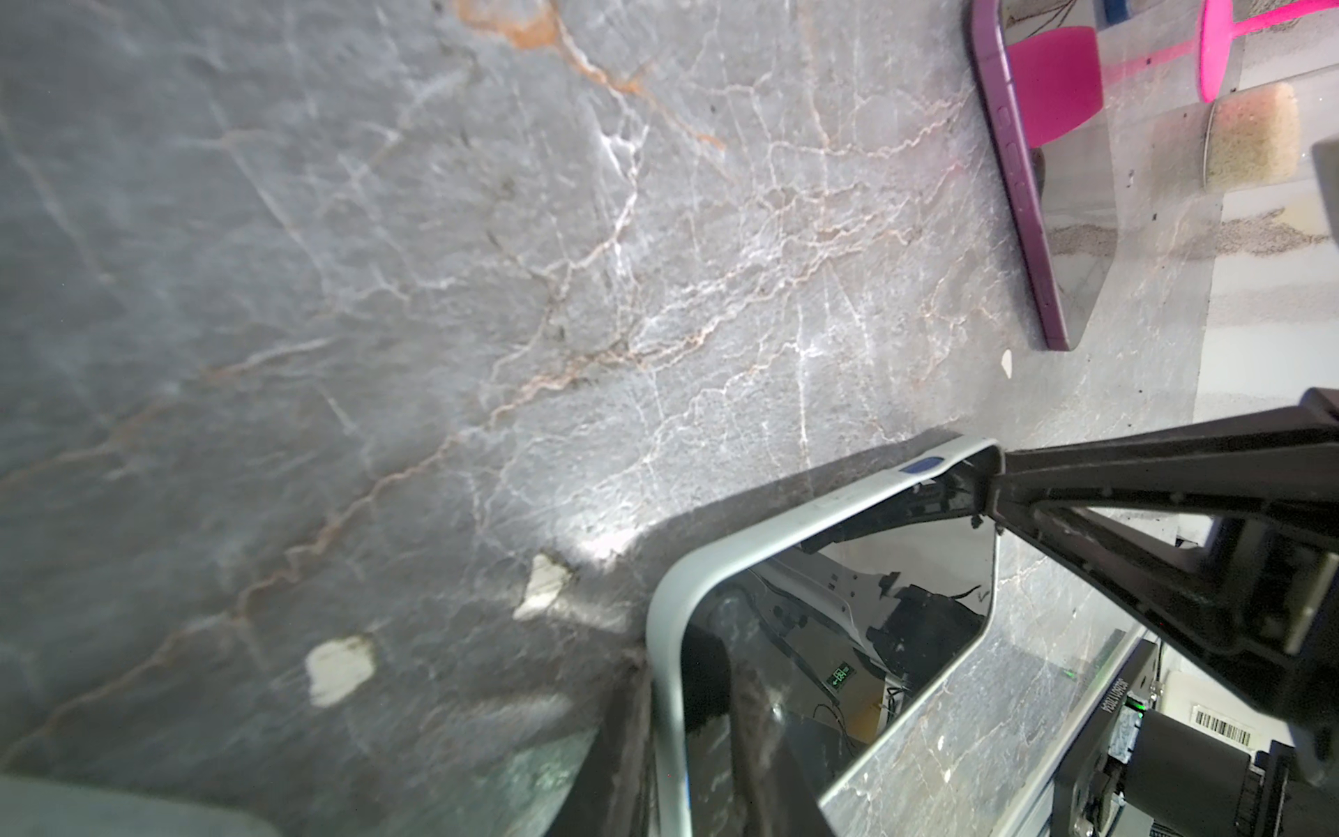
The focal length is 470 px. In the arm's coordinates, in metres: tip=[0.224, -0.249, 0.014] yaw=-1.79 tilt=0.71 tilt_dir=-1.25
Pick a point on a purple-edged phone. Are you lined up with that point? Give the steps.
Purple-edged phone: at (1057, 176)
Spot straight below the gripper: (681, 683)
Gap right in the image: about 0.193 m
Gap up in the image: about 0.128 m
Image right, in the arm's axes = (cos(yaw), sin(yaw)) = (cos(-1.79), sin(-1.79)) = (-0.217, -0.976)
Image up, in the arm's axes = (-sin(yaw), cos(yaw)) = (0.976, -0.217)
Move = gap right * image right + gap up * image up = 0.193 * (-0.217, -0.976) + 0.128 * (0.976, -0.217) = (0.083, -0.216) m
Target = tip + move = (0.224, -0.249) + (0.083, -0.216) = (0.307, -0.465) m
Length of the move = sqrt(0.083^2 + (-0.216)^2) = 0.231 m
Lined up (within 0.02 m)? 0.231 >= 0.02, so no
